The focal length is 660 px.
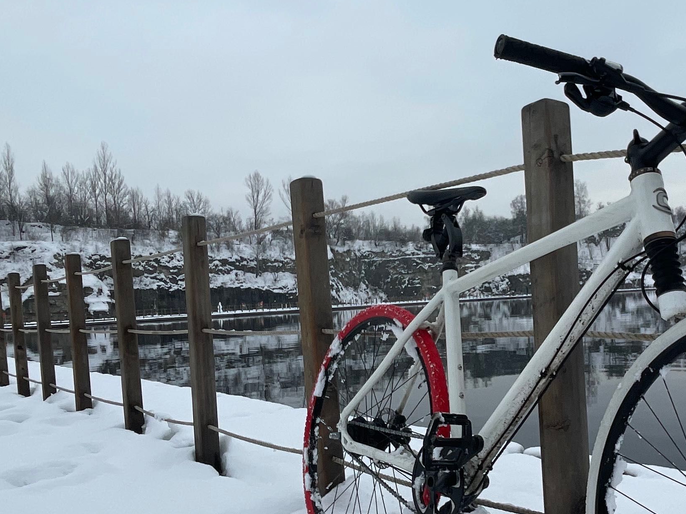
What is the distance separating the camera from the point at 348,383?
2377mm

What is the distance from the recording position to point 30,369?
1102 cm

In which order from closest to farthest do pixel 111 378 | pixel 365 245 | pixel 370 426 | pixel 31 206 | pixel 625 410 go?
pixel 625 410, pixel 370 426, pixel 365 245, pixel 111 378, pixel 31 206

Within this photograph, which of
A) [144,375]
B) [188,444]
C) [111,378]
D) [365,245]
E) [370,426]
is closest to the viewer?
[370,426]

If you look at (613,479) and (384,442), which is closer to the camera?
(613,479)

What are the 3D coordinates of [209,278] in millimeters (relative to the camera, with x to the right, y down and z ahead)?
(-560, 108, 3238)

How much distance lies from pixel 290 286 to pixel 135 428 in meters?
31.7

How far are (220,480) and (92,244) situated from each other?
5403cm

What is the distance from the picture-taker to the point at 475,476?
1557 mm

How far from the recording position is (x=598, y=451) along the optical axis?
1.13m

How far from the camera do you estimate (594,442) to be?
1316 millimetres

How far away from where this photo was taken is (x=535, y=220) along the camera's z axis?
64.3 inches

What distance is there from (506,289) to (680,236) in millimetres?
707

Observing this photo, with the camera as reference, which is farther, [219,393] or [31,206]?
[31,206]

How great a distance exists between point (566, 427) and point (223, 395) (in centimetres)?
501

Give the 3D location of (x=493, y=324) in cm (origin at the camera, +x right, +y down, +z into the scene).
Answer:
(51, 23, 218)

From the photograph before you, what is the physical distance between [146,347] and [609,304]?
81.7 ft

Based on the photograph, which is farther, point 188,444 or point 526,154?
point 188,444

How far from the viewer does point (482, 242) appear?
2542mm

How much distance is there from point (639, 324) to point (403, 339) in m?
2.35

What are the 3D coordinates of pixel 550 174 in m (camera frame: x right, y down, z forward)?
(0.52, -0.21, 1.61)

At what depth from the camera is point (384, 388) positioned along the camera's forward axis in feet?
6.77

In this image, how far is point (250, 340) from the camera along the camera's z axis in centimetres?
2404
